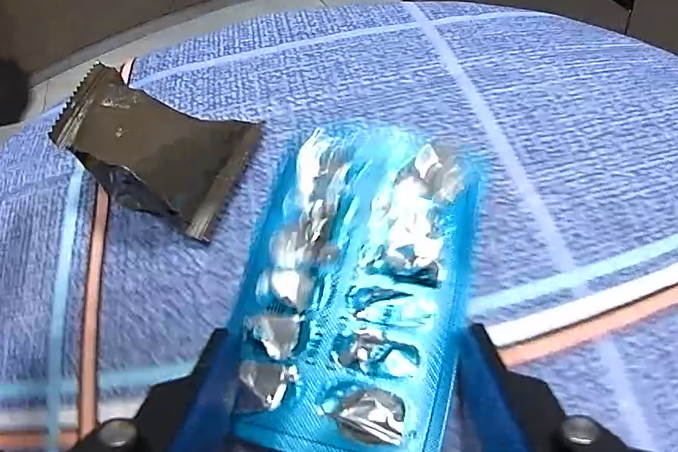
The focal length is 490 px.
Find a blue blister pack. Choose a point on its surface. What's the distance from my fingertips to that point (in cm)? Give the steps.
Where the fingertips would meet: pixel (358, 345), depth ≈ 12.9 cm
Blue blister pack: pixel (347, 321), depth ≈ 11.8 cm
Ahead = object depth - fingertip depth = 11.8 - 12.9 = -1.1 cm
Right of the fingertips ≈ -0.3 cm
Down from the fingertips ≈ -0.9 cm
Total distance = sqrt(ahead^2 + right^2 + down^2) = sqrt((-1.1)^2 + (-0.3)^2 + (-0.9)^2) = 1.5 cm
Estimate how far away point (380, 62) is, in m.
0.197
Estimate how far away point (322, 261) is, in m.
0.128
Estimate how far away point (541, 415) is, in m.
0.081
